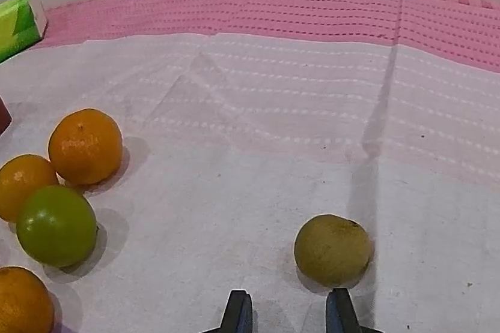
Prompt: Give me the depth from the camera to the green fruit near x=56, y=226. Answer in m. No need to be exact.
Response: Roughly 0.13 meters from the viewpoint.

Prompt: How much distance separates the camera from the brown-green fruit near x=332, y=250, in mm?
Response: Looks like 123 millimeters.

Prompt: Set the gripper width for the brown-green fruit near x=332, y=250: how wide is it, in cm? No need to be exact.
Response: About 3 centimeters.

